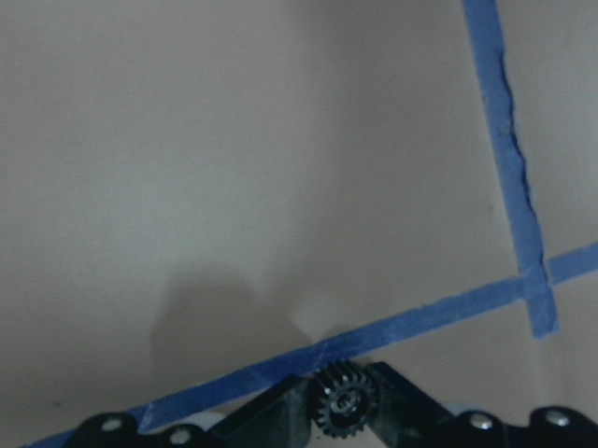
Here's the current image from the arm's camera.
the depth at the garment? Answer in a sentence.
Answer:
No garment in view, so I can't say.
